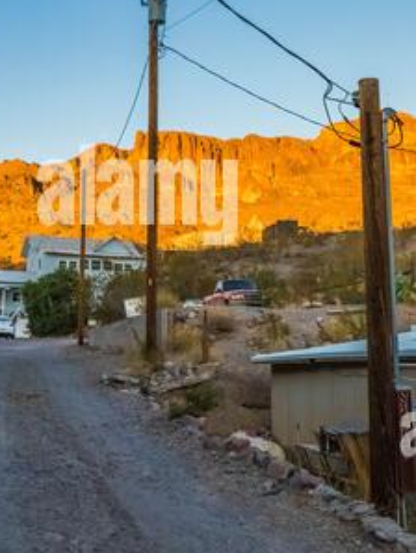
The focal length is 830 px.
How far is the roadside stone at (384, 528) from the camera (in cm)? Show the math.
Edges: (362, 525), (402, 535)
True size ≈ 36.3 cm
Size in the image = √((402 - 362)² + (535 - 525)²) = 41 px
Depth = focal length · true size / size in the image = 830 · 36.3 / 41 = 734.9 cm
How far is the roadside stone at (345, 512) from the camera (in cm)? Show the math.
Edges: (329, 509), (357, 518)
True size ≈ 28.9 cm
Size in the image = √((357 - 329)² + (518 - 509)²) = 29 px
Depth = focal length · true size / size in the image = 830 · 28.9 / 29 = 827.1 cm
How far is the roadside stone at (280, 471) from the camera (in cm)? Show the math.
Edges: (267, 470), (294, 470)
True size ≈ 31.1 cm
Size in the image = 294 - 267 = 27 px
Depth = focal length · true size / size in the image = 830 · 31.1 / 27 = 956.0 cm
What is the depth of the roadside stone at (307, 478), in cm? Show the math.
Edges: (291, 471), (321, 484)
True size ≈ 35.9 cm
Size in the image = √((321 - 291)² + (484 - 471)²) = 33 px
Depth = focal length · true size / size in the image = 830 · 35.9 / 33 = 902.9 cm
